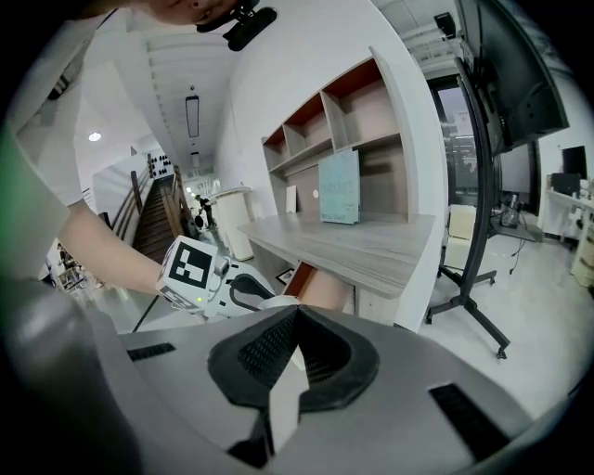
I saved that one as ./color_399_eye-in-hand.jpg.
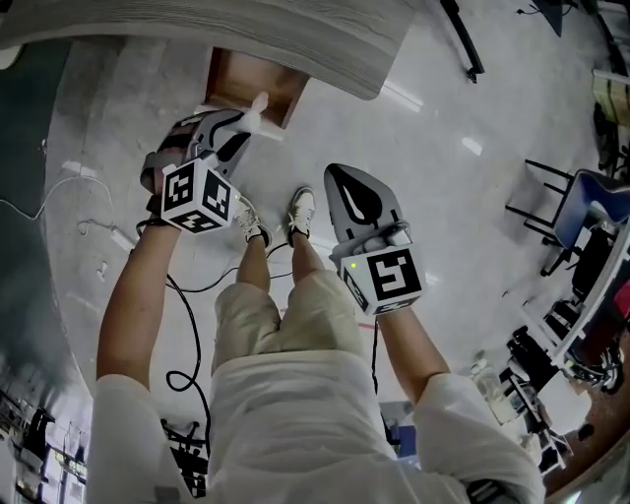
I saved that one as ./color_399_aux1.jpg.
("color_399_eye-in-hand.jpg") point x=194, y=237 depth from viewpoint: 337.0 cm.
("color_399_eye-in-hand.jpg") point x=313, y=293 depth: 40.1 cm.
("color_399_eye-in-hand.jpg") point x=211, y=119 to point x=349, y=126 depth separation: 159.0 cm.
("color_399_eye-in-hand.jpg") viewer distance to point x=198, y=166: 353.6 cm.
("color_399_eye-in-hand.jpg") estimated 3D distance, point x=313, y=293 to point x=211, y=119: 362.8 cm.
